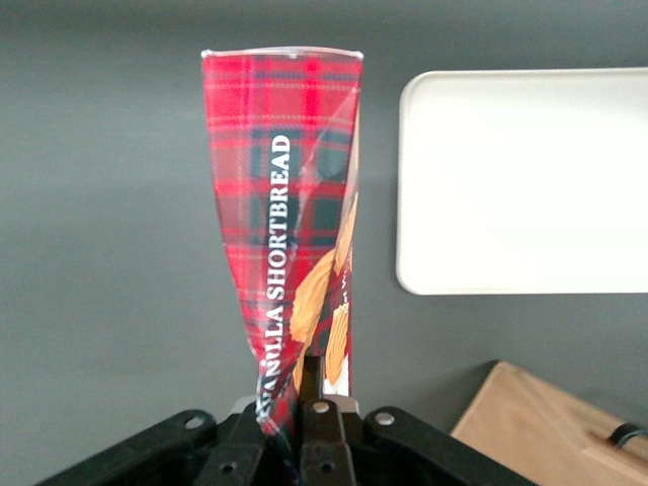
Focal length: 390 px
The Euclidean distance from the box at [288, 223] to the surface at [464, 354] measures 49.7 centimeters.
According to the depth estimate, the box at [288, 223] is 9.5 centimeters from the camera.
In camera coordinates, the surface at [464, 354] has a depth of 52.8 centimeters.
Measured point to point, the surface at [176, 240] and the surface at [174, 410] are 25.0 centimeters apart.
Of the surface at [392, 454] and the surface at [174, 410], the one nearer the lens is the surface at [392, 454].
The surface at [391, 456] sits 10.0 centimeters from the camera.
